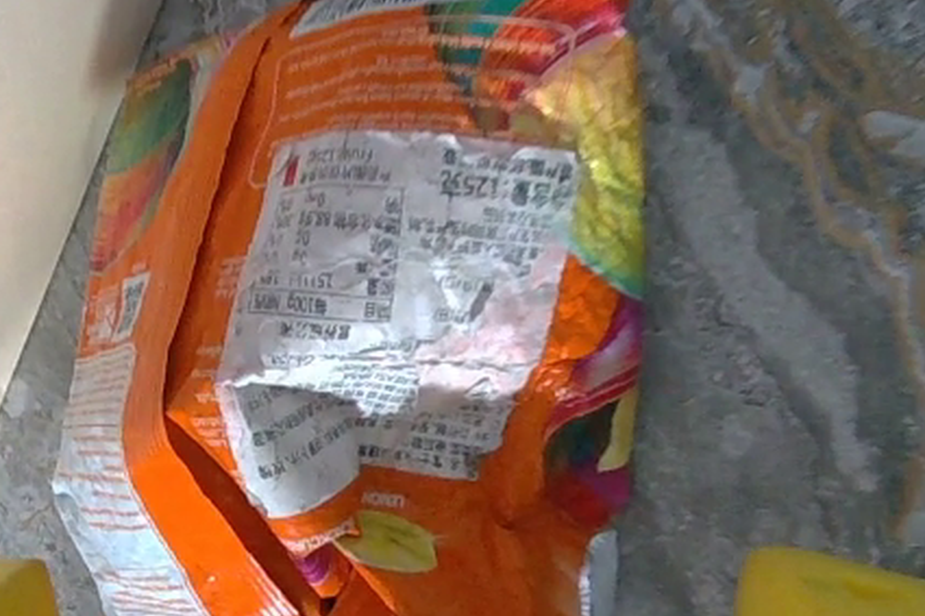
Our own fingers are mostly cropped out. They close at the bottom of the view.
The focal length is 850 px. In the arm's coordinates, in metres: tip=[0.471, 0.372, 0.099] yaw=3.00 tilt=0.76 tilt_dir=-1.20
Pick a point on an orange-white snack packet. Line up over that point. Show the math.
Orange-white snack packet: pixel (353, 397)
Where the gripper would land: (521, 546)
Offset right in the picture ≈ -0.020 m
Offset up in the picture ≈ 0.024 m
Picture right, in the arm's axes = (cos(yaw), sin(yaw)) = (cos(3.00), sin(3.00)) = (-0.990, 0.141)
Picture up, in the arm's axes = (-sin(yaw), cos(yaw)) = (-0.141, -0.990)
Move = offset right * picture right + offset up * picture up = -0.020 * (-0.990, 0.141) + 0.024 * (-0.141, -0.990) = (0.016, -0.027) m
Goal = tip + move = (0.471, 0.372) + (0.016, -0.027) = (0.487, 0.345) m
Distance to move = sqrt(0.016^2 + (-0.027)^2) = 0.031 m
Lined up before moving (within 0.02 m)? 0.031 >= 0.02, so no
